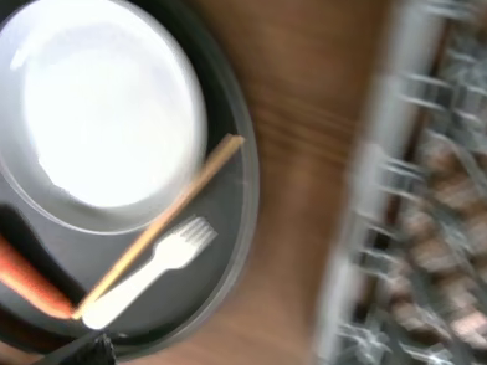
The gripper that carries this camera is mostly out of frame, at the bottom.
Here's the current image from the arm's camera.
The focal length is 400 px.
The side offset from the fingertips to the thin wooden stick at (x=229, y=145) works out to 6 centimeters to the left.
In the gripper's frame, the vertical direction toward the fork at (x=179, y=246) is down.
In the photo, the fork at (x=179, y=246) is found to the left of the gripper.
